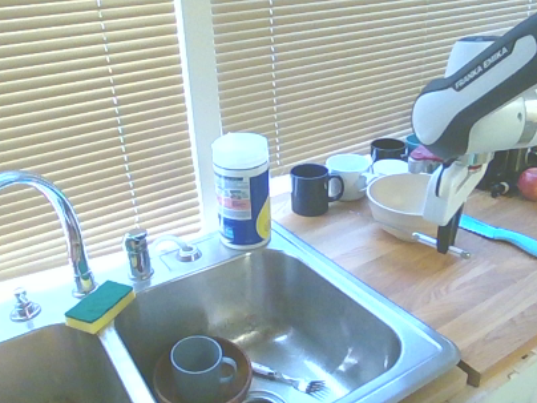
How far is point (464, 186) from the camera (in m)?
0.798
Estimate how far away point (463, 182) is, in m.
0.795
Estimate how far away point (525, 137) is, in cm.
64.8
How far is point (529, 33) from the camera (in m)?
0.502
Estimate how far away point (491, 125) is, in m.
0.629
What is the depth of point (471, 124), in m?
0.602
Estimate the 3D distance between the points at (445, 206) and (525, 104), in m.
0.180
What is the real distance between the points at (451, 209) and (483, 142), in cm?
15.4
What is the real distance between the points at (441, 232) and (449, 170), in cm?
14.1
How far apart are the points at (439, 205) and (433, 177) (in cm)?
4.0
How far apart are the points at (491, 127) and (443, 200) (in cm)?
14.8
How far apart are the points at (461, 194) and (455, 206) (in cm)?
2.8
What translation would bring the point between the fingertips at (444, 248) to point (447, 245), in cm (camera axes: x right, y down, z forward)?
-0.3, -0.7, -1.9
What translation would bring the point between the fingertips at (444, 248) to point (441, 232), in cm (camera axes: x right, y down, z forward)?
-1.4, -3.0, -2.8
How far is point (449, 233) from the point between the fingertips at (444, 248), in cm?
4.6
